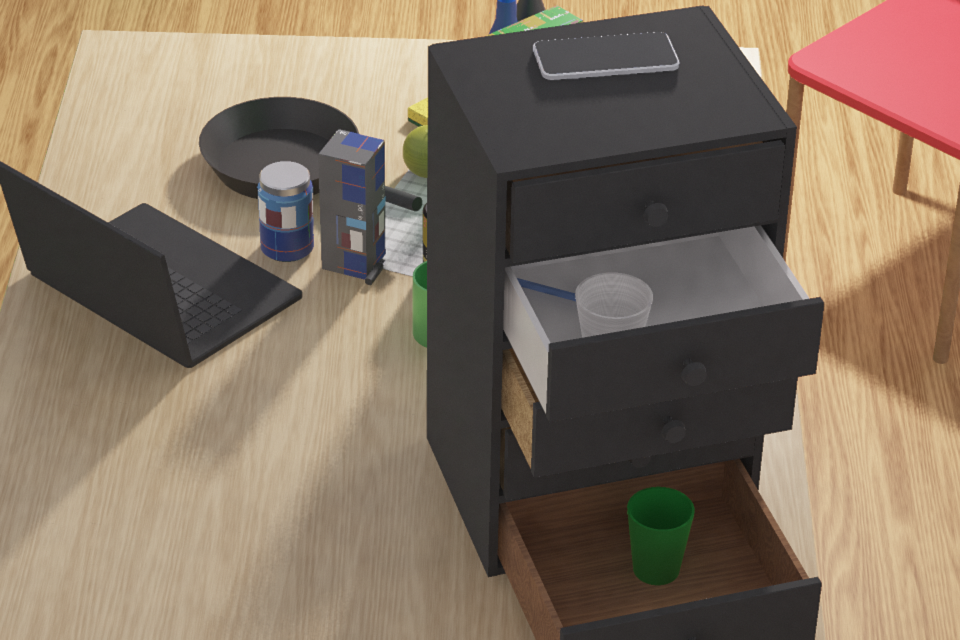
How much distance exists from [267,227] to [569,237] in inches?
34.38

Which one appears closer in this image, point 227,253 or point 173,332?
point 173,332

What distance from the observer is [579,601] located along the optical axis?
10.159 feet

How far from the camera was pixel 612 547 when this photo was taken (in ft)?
10.414

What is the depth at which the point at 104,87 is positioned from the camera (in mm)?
4030

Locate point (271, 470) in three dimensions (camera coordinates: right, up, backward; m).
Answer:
(-0.267, -0.193, -3.303)

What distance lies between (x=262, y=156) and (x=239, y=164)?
40 mm

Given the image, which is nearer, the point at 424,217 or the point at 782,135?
the point at 782,135

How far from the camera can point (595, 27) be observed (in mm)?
3041

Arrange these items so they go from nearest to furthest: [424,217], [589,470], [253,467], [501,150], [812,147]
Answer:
[501,150]
[589,470]
[253,467]
[424,217]
[812,147]

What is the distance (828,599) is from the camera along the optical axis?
4152 mm

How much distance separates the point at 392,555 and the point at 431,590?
7.9cm

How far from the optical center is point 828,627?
410.1cm

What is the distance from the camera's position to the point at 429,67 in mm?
3010

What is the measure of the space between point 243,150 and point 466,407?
3.018 ft

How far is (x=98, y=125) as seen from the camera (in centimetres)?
394.3

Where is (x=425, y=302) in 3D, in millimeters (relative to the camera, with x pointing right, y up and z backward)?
(-73, 24, -3467)

